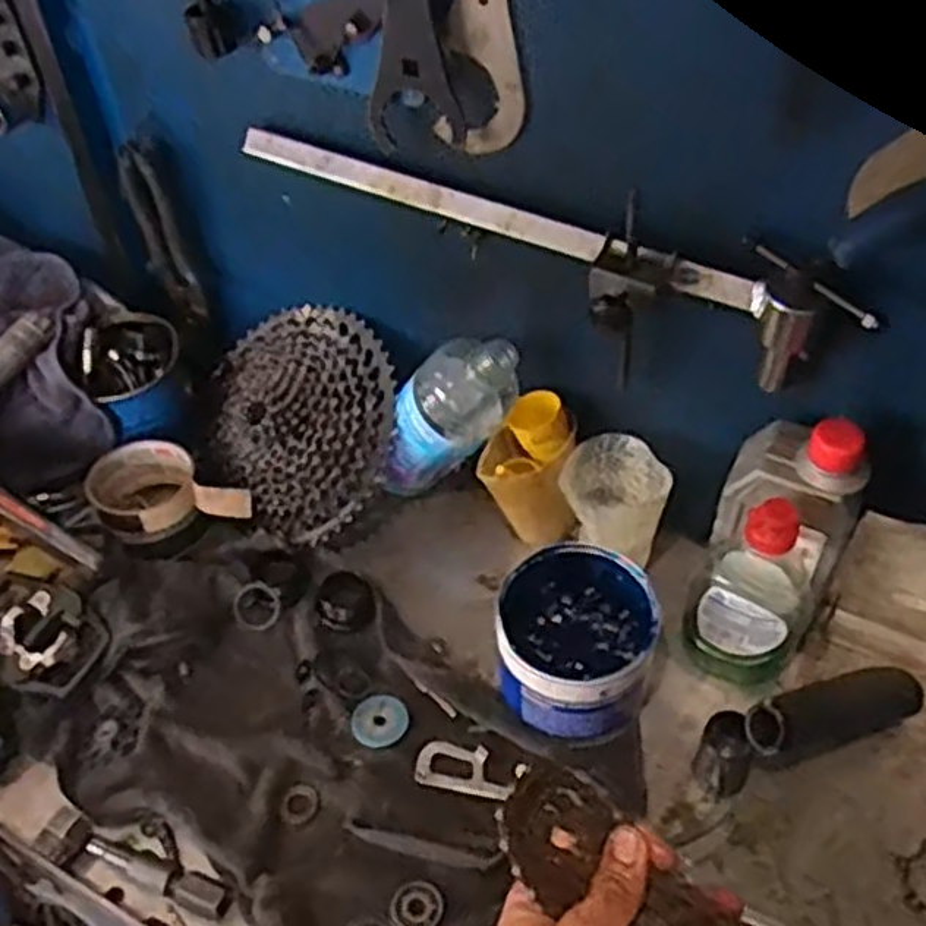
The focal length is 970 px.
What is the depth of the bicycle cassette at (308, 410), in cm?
76.2
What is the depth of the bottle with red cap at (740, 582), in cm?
63.2
